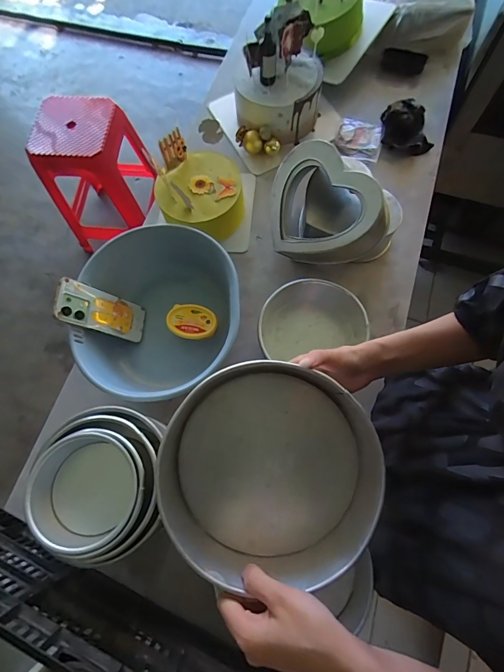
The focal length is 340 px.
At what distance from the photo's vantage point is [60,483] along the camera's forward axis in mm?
502

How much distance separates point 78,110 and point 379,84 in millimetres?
912

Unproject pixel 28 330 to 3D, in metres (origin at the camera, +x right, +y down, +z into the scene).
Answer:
(-0.944, -0.023, 1.450)

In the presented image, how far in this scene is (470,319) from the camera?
37.7 centimetres

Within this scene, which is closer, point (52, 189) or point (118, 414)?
point (118, 414)

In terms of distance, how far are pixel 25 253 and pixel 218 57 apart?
1.45m

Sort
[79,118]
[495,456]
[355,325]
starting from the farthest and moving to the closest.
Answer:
[79,118]
[355,325]
[495,456]

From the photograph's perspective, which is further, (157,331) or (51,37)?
(51,37)

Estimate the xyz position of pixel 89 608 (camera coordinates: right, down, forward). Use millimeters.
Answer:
(-218, 366, 461)

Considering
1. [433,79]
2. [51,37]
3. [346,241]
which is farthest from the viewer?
[51,37]

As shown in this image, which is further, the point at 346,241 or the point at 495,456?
the point at 346,241

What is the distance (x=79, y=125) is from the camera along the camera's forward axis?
1.12m

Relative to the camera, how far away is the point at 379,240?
0.65 meters

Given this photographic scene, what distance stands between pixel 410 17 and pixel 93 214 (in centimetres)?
139.0

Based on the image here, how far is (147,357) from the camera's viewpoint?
677 mm

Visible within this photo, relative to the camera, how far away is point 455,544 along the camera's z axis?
276 millimetres

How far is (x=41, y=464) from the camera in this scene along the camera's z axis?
1.419 feet

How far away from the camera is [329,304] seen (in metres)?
0.68

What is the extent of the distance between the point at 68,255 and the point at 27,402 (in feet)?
2.17

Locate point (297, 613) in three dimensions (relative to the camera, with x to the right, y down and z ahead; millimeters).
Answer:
(36, 218, 269)

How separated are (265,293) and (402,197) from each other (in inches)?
14.50

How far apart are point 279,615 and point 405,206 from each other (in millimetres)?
755

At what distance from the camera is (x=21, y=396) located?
4.439ft
